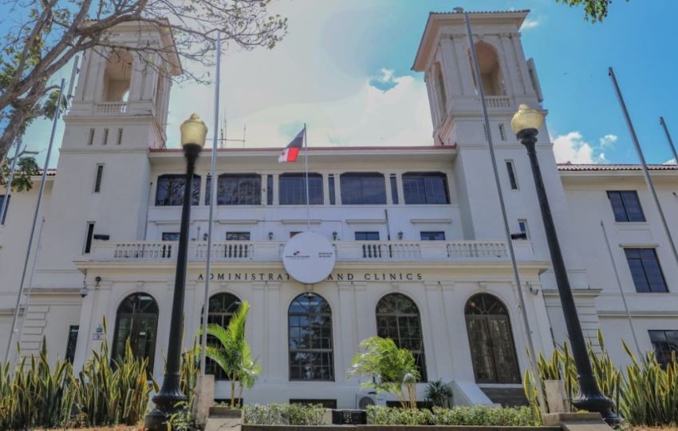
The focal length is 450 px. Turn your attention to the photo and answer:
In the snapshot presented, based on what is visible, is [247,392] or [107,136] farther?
[107,136]

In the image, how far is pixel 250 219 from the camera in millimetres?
23781

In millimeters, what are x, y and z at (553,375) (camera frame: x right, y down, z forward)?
(4512, 3356, 9484)

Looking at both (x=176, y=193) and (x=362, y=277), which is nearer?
(x=362, y=277)

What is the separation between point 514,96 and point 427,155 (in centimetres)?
669

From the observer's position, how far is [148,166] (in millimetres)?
24734

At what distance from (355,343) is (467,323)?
15.4 ft

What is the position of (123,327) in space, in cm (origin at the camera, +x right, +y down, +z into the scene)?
(-859, 446, 1798)

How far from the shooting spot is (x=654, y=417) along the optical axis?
847 centimetres

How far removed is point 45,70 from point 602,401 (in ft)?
46.3

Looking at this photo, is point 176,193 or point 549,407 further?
point 176,193

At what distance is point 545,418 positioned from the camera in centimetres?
785

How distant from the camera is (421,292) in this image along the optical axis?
62.0ft

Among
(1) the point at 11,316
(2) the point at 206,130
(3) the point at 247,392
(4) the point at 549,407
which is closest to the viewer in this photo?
(4) the point at 549,407

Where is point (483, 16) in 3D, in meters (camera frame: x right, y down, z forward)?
(9.14, -12.56, 28.52)

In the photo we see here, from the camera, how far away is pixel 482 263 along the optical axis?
62.5 feet

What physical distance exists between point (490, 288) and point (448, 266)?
1.93 meters

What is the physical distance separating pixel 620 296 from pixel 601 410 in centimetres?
1906

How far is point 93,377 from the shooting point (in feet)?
27.9

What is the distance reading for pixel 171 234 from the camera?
2370 cm

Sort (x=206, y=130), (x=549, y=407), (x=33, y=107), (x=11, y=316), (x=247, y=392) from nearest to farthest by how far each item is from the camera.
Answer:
(x=549, y=407)
(x=206, y=130)
(x=33, y=107)
(x=247, y=392)
(x=11, y=316)

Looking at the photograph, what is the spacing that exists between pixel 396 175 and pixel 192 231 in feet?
37.5

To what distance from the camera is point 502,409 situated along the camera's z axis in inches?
450
